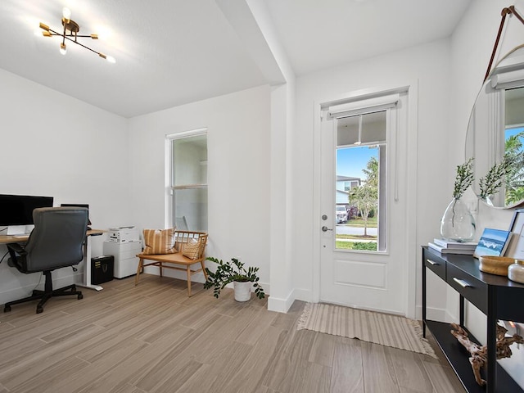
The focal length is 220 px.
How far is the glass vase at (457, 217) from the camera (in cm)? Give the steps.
Edge pixels: (457, 198), (457, 242)
True span ≈ 31.5 cm
Apparent span = 242 − 198 = 44 px
Distance from the camera = focal length × true span ÷ apparent span = 220 × 31.5 ÷ 44 = 157.5 cm
